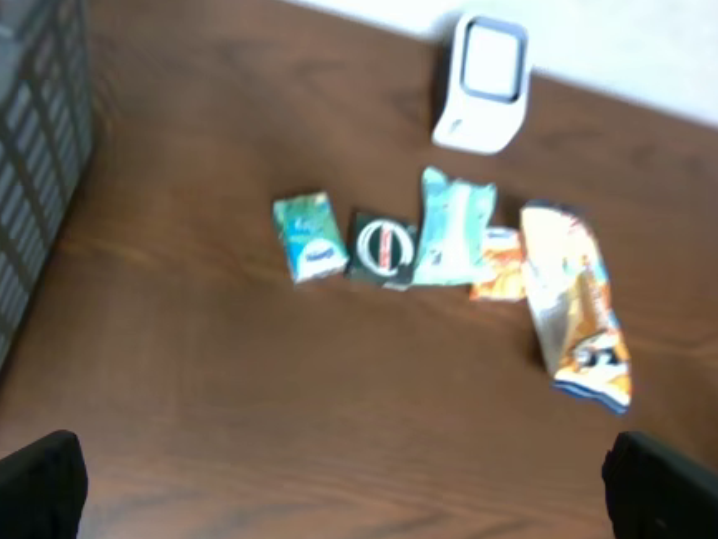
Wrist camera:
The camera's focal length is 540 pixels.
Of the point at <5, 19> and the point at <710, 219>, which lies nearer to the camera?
The point at <5, 19>.
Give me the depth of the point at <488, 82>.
About 57.1 cm.
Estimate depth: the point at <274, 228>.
About 51.8 cm.
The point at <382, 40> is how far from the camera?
About 63.8 cm.
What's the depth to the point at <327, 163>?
About 56.0 cm.
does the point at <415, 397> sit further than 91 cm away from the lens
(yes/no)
No.
